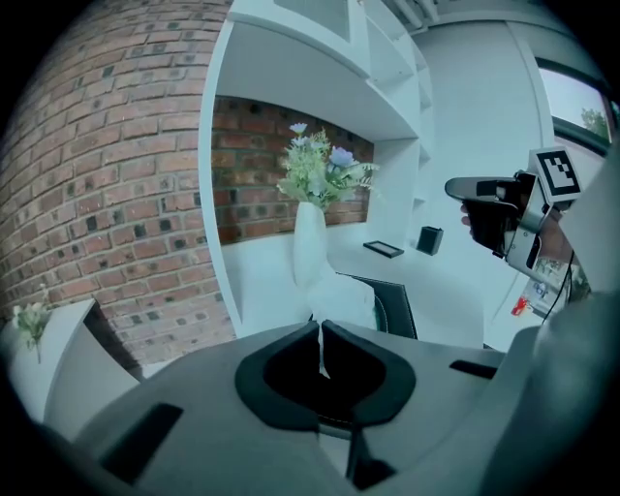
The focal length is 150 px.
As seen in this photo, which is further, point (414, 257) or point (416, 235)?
point (416, 235)

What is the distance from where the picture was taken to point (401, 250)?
1.886ft

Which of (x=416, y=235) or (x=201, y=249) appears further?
(x=416, y=235)

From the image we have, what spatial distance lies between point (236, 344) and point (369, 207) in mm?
778

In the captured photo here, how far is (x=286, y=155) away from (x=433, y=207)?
808mm

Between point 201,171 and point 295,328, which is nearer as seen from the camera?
point 295,328

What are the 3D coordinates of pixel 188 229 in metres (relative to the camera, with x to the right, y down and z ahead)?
(-0.373, -0.058, 0.360)

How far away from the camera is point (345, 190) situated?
0.243m

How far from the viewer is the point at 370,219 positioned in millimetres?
729

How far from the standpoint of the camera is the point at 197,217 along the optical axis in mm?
366

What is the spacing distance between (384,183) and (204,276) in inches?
32.94

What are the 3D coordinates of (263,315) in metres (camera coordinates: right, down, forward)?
(-0.096, 0.131, 0.264)

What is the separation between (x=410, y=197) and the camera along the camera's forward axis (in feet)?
1.787

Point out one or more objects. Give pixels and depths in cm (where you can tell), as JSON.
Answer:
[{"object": "tissue", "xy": [350, 295]}, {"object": "box", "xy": [396, 308], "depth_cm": 17.4}]

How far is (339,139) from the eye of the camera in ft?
1.863

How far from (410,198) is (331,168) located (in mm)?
502

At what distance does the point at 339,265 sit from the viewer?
1.534ft

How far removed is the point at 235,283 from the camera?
1.143 feet
